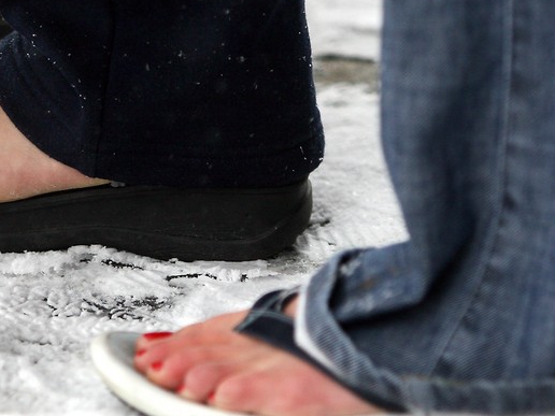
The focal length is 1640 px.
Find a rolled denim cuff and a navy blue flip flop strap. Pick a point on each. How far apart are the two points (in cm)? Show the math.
Rolled denim cuff: at (498, 392), depth ≈ 62.4 cm
Navy blue flip flop strap: at (282, 338), depth ≈ 67.5 cm
Offset across the image ≈ 8.2 cm
Depth offset = 67.5 − 62.4 = 5.1 cm
Straight-line distance = √(offset across the image² + depth offset²) = √(8.2² + 5.1²) = 9.7 cm
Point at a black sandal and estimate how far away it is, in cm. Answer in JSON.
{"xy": [33, 223], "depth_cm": 83.6}
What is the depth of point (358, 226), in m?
0.88
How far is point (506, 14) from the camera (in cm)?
59.9
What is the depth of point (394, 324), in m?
0.65
